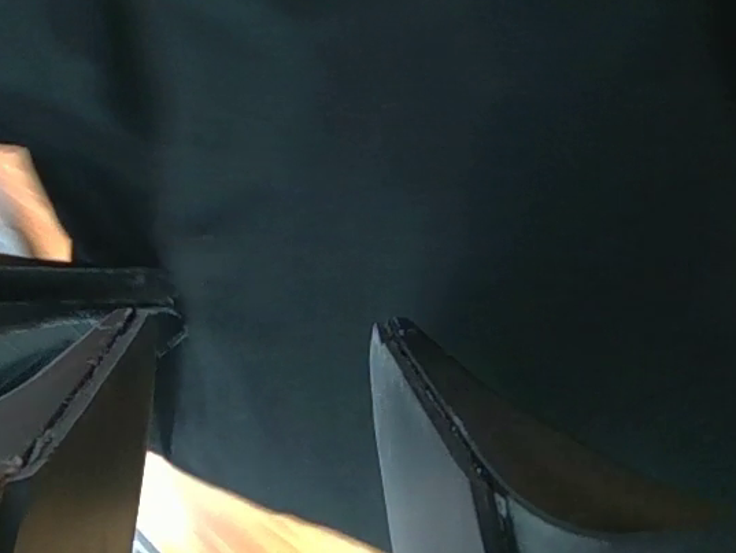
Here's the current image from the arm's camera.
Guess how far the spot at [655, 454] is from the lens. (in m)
The camera is 0.166 m from the spot at [655, 454].
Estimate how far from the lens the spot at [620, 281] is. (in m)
Maybe 0.154 m.
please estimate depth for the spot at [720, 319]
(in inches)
5.7 in or so.
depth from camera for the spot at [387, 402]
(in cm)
Its depth is about 13.3 cm.
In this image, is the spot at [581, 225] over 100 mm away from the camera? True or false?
true
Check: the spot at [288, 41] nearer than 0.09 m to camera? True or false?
false
